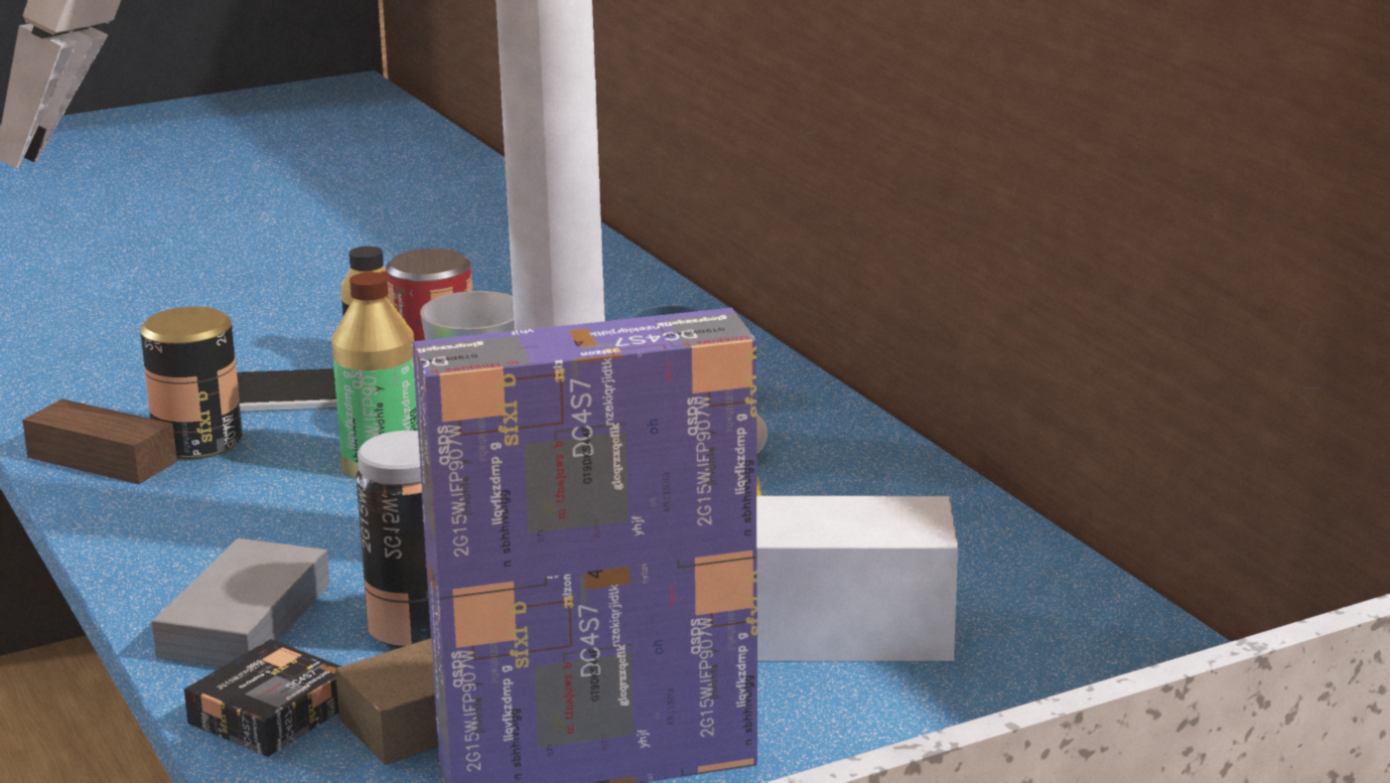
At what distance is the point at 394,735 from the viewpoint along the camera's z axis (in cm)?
150.7

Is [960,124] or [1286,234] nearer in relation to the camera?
[1286,234]

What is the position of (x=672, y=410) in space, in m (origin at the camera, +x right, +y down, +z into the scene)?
(-0.013, 0.011, 1.393)

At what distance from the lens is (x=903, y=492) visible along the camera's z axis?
187.0 centimetres

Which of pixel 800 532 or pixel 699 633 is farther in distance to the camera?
pixel 800 532

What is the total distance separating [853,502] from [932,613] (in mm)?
100

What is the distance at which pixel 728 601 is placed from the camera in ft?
4.77

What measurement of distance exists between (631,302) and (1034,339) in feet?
1.76

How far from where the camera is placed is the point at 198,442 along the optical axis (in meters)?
1.94

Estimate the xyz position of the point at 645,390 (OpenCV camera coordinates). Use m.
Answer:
(-0.029, -0.001, 1.383)

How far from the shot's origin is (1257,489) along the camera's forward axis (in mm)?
1624

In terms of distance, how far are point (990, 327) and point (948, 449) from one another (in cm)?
14.0

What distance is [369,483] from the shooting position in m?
1.60

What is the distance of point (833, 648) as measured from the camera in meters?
1.62

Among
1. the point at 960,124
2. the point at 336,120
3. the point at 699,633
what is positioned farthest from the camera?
the point at 336,120

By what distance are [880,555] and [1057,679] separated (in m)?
0.15

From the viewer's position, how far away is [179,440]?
1.93 metres
